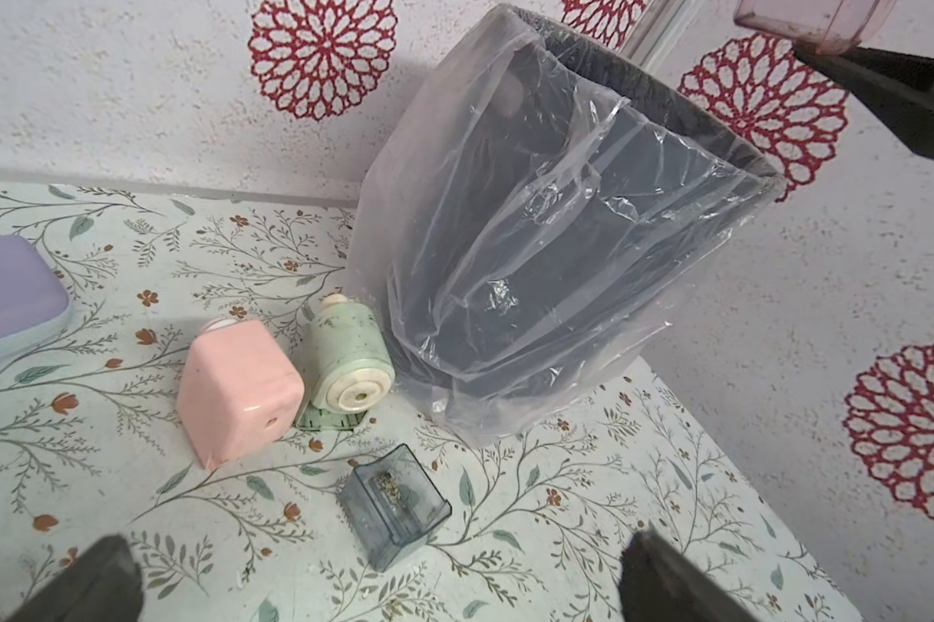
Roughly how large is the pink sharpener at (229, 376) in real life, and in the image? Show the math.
True size ≈ 8.0 cm
Edge pixels: (204, 327), (264, 446)
Apparent size = √((264 - 204)² + (446 - 327)²) = 133 px
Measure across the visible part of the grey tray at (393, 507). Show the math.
True size ≈ 6.9 cm
Edge pixels: (354, 530), (428, 476)
Apparent size = √((428 - 354)² + (530 - 476)²) = 92 px
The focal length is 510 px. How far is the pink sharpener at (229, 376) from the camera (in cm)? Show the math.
Depth = focal length · true size / apparent size = 510 · 8.0 / 133 = 30.7 cm
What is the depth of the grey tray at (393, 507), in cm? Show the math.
Depth = focal length · true size / apparent size = 510 · 6.9 / 92 = 38.2 cm
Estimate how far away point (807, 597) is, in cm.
48.3
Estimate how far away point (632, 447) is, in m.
0.53
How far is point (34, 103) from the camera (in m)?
0.47
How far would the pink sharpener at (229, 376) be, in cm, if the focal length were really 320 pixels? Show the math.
Depth = focal length · true size / apparent size = 320 · 8.0 / 133 = 19.2 cm
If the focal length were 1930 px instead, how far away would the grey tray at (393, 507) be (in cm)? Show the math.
Depth = focal length · true size / apparent size = 1930 · 6.9 / 92 = 144.8 cm
